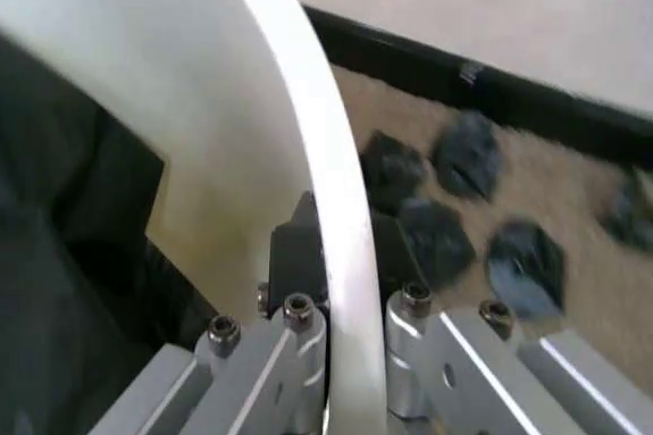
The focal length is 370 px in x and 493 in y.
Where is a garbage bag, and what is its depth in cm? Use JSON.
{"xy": [525, 262], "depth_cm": 33.1}
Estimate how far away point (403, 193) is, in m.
0.369
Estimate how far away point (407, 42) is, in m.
0.350
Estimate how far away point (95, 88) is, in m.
0.195
